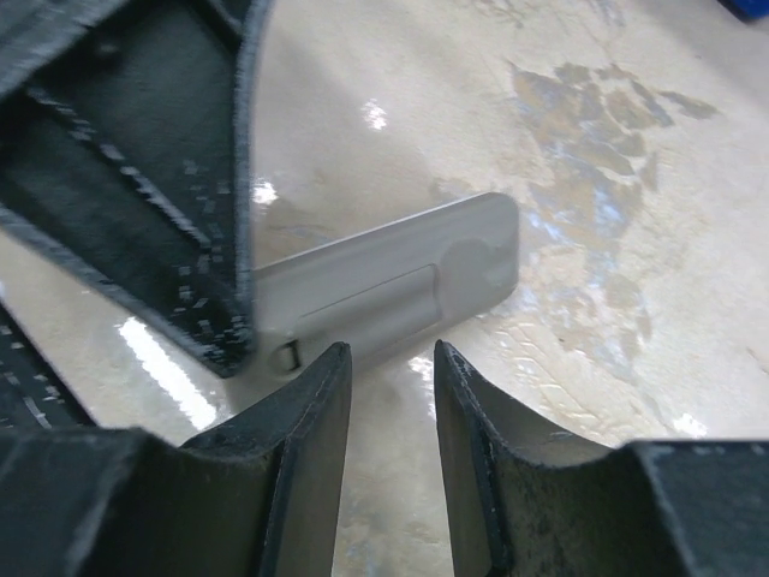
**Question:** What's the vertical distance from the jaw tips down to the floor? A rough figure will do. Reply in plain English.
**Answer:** I'd estimate 6 centimetres.

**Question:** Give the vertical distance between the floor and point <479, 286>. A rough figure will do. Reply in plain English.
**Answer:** It's 4 centimetres up.

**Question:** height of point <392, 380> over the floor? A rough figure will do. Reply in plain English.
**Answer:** It's 0 centimetres up.

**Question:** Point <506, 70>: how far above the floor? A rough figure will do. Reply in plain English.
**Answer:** It's 0 centimetres up.

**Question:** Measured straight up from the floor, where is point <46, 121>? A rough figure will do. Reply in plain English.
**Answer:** Its height is 12 centimetres.

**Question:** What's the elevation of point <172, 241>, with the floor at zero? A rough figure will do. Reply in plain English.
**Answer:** Its height is 10 centimetres.

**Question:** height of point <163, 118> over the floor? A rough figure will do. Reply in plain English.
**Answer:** Its height is 11 centimetres.

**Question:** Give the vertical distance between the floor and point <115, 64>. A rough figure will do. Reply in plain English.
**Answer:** It's 12 centimetres up.

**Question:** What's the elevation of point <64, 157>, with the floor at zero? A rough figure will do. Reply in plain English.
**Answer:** It's 12 centimetres up.

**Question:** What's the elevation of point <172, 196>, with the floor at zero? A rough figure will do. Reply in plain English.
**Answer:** It's 11 centimetres up.

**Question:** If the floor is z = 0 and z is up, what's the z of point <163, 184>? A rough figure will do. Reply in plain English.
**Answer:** Its height is 11 centimetres.

